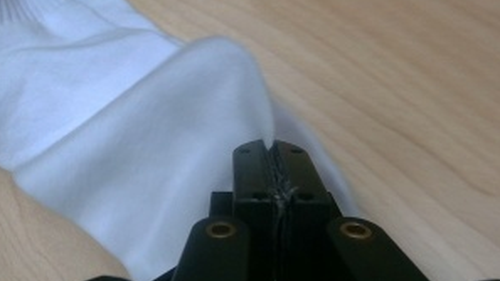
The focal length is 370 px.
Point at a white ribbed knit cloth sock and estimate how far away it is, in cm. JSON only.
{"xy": [31, 53], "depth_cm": 16.2}
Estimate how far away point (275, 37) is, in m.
0.173
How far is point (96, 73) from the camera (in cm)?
16.0
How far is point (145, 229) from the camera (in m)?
0.134
